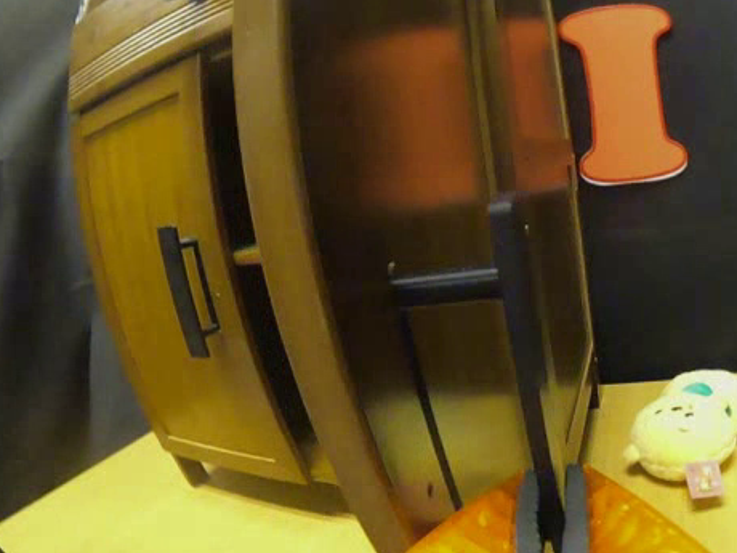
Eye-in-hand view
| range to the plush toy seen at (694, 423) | 49 centimetres |
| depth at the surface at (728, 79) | 59 centimetres |
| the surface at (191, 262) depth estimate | 54 centimetres |
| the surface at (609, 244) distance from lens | 77 centimetres |
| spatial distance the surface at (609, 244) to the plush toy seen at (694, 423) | 39 centimetres |
